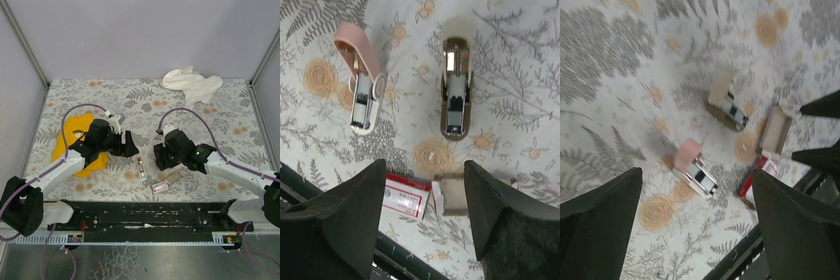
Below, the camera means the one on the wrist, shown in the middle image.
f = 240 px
Laterally, the staples at x=406, y=197 lies away from the gripper tips by 18mm left.
From the end effector fingertips to the pale beige block at x=454, y=198 it is 113mm.
Only counting the approach direction, the staples at x=406, y=197 is forward of the fingertip plane by 24mm.
Projected onto the approach axis, the distance from the fingertips to the pink stapler at x=363, y=79 comes to 103mm.
Relative to the jaws, the side-to-side position of the pink stapler at x=363, y=79 is 58mm left.
